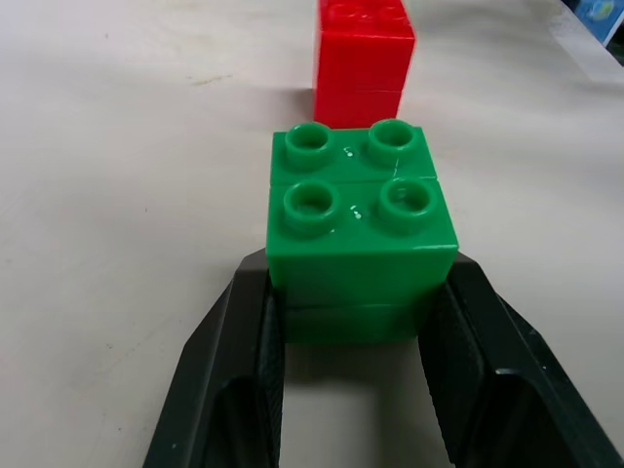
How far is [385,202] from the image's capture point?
7.0 cm

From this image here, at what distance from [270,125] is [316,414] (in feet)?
0.320

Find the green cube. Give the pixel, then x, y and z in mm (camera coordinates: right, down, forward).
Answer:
(360,223), at (9, -2, 71)

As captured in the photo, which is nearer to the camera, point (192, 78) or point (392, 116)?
point (392, 116)

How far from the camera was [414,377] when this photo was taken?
3.16 inches

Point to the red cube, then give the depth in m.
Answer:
[364, 58], 0.118 m

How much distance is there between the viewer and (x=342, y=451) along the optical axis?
0.074m

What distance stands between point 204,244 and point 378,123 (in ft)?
0.180

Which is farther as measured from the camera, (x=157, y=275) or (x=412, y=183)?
(x=157, y=275)

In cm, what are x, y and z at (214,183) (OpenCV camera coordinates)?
(-2.9, -1.6, 11.8)

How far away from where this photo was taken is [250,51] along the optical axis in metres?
0.172

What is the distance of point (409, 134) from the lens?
3.25 inches

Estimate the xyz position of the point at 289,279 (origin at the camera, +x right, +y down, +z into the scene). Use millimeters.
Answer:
(-4, 8, 73)

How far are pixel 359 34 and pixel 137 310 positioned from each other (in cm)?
9.8

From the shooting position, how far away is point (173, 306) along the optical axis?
9.2cm

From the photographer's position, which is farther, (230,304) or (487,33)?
(487,33)

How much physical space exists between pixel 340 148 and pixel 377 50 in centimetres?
5.1

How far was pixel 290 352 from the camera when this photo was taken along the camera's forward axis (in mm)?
82

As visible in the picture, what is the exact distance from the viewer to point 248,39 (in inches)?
7.04
